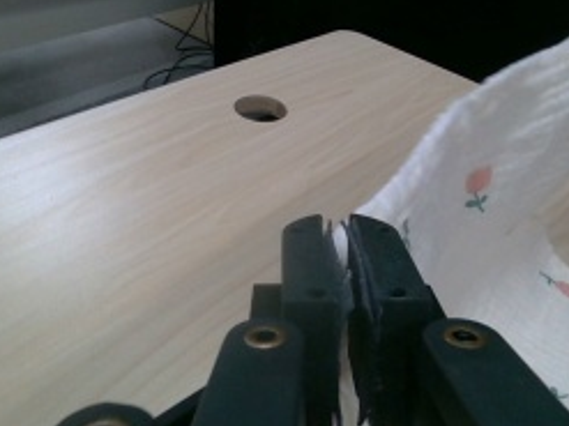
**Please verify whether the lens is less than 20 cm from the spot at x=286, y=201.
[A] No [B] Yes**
[A] No

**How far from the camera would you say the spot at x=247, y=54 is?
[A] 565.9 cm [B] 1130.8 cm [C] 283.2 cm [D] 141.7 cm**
[D] 141.7 cm

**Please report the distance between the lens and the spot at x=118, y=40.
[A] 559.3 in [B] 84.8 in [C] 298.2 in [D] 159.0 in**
[B] 84.8 in

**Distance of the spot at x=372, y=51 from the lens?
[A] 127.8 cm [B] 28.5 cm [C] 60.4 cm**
[C] 60.4 cm

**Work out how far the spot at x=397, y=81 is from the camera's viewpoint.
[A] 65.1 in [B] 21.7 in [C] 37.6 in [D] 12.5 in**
[B] 21.7 in

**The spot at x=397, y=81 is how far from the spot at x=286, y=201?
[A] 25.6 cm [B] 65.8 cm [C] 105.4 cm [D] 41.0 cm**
[A] 25.6 cm

